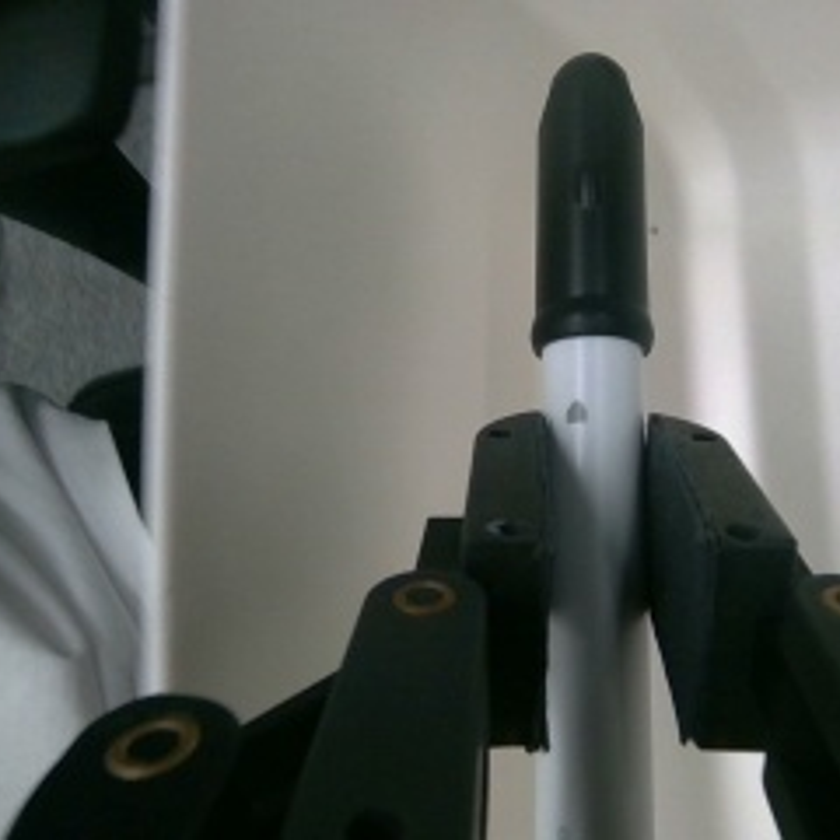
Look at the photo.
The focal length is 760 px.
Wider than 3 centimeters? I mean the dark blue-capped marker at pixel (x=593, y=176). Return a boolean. False
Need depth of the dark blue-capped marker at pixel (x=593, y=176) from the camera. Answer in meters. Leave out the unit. 0.099
